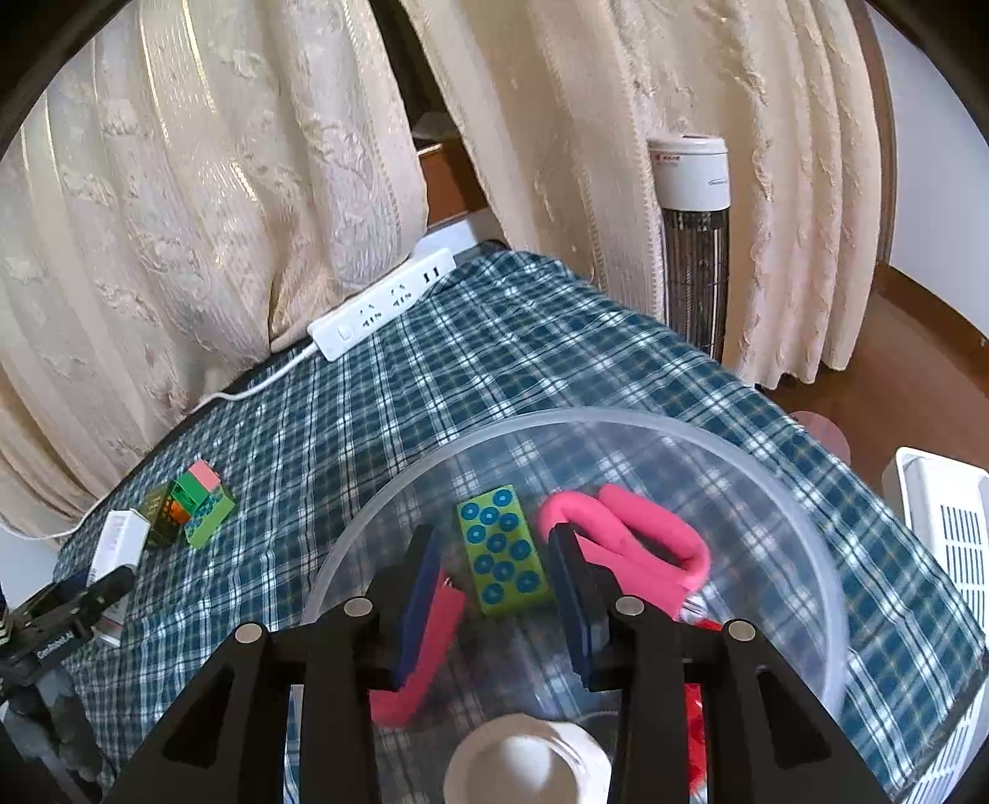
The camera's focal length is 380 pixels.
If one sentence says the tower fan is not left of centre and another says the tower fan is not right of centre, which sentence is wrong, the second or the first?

the second

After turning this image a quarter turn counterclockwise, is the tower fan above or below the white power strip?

above

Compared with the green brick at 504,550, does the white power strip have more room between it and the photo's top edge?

no

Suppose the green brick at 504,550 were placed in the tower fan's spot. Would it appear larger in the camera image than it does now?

no

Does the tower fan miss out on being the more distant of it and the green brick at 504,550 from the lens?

no

